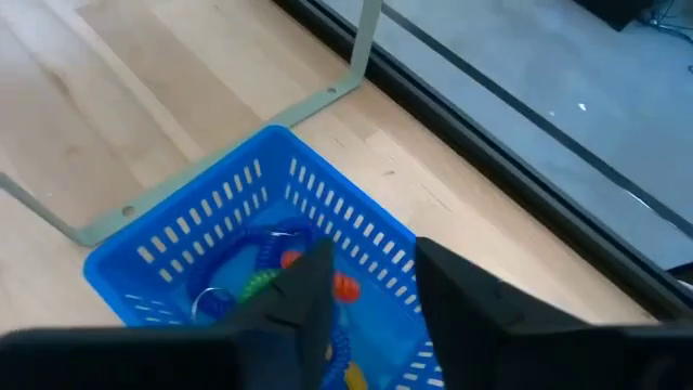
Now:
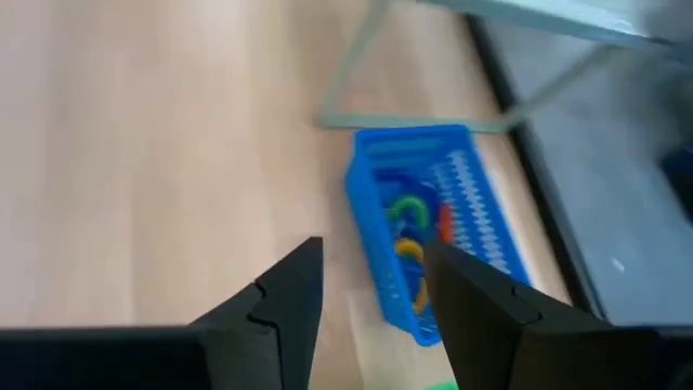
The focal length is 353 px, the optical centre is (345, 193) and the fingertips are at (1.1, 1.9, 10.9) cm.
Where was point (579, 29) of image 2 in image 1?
out of view
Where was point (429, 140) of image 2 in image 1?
[248, 167]
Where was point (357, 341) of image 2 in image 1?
out of view
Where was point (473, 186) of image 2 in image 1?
[336, 198]
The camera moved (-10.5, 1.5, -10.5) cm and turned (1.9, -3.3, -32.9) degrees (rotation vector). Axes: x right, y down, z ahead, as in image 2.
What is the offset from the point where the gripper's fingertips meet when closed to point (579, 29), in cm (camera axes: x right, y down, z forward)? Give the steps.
Same point in image 1: out of view, so can't triangulate
Estimated depth ≈ 25.1 cm
Right of the camera ≈ 16.9 cm
Down from the camera ≈ -11.8 cm
From the fingertips = (right, down, depth) − fingertips = (16.9, -11.8, 25.1) − (1.1, 1.9, 10.9) = (15.8, -13.7, 14.2) cm
Is that point where the fingertips would close? no
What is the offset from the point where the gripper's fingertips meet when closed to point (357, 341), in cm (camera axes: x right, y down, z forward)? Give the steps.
Same point in image 1: out of view, so can't triangulate
Estimated depth ≈ 26.1 cm
Right of the camera = (x − centre x) × depth ÷ focal length = (357 − 345) × 26.1 ÷ 353 = 0.9 cm
Down from the camera = (y − centre y) × depth ÷ focal length = (341 − 193) × 26.1 ÷ 353 = 10.9 cm
From the fingertips = (right, down, depth) − fingertips = (0.9, 10.9, 26.1) − (1.1, 1.9, 10.9) = (-0.2, 9.0, 15.2) cm
Is that point where the fingertips would close? no
